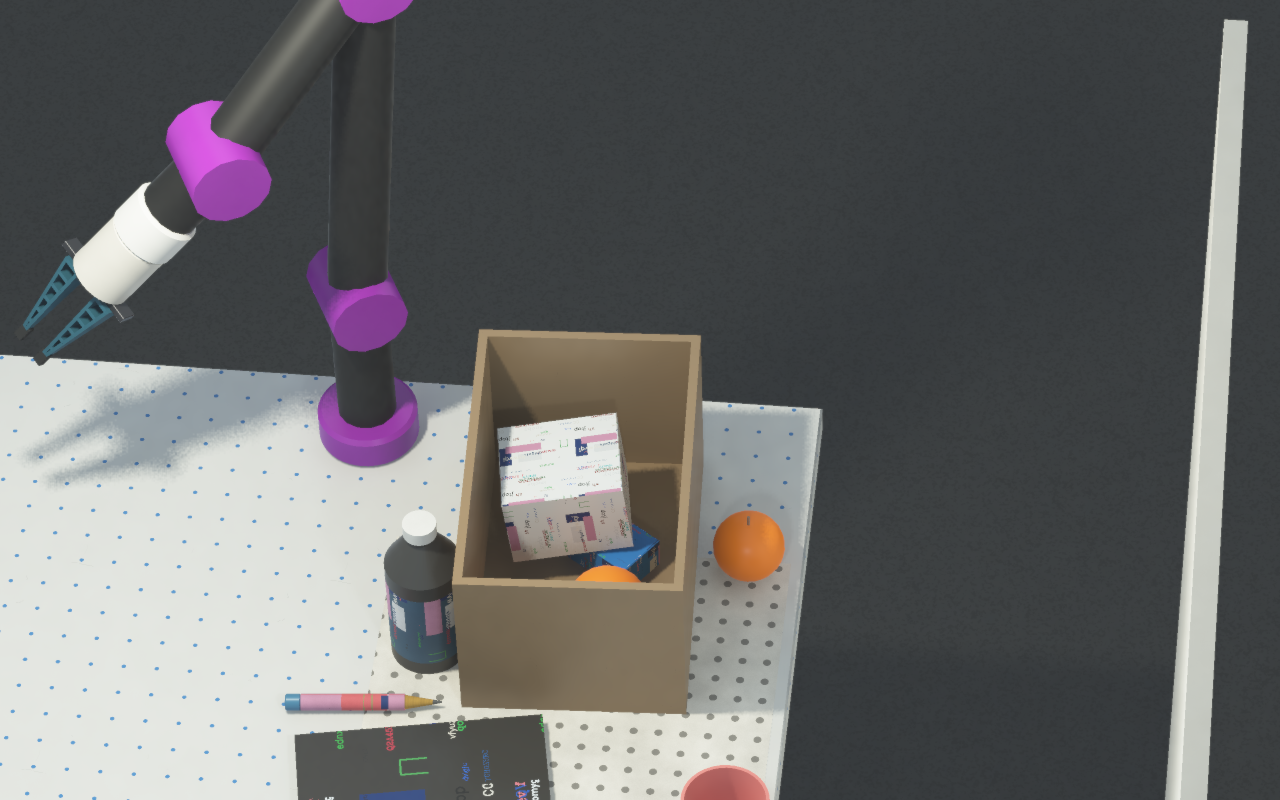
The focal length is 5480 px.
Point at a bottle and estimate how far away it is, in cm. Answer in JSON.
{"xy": [421, 596], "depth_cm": 481.3}
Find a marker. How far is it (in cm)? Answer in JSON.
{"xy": [354, 702], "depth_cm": 485.7}
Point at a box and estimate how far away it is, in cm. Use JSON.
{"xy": [564, 487], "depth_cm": 488.8}
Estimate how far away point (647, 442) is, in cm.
502.9
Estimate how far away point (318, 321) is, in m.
6.119
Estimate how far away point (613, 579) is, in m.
4.855
